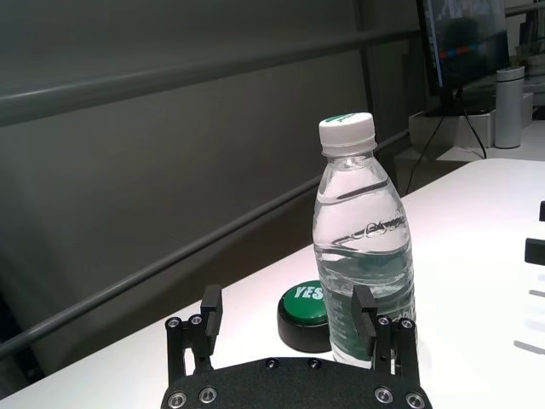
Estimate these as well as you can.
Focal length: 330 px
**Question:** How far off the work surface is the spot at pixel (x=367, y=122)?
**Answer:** Approx. 0.225 m

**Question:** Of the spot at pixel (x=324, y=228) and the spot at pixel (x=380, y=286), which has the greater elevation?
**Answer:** The spot at pixel (x=324, y=228)

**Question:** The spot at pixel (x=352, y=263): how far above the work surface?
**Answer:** Approx. 0.146 m

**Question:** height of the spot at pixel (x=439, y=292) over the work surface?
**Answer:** Approx. 0.000 m

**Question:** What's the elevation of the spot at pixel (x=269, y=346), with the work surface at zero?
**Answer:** Approx. 0.000 m

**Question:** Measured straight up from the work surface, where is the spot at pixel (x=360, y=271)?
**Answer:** Approx. 0.140 m

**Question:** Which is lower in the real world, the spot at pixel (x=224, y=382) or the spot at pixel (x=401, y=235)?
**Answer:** The spot at pixel (x=401, y=235)

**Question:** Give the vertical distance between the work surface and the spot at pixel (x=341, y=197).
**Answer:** Approx. 0.186 m

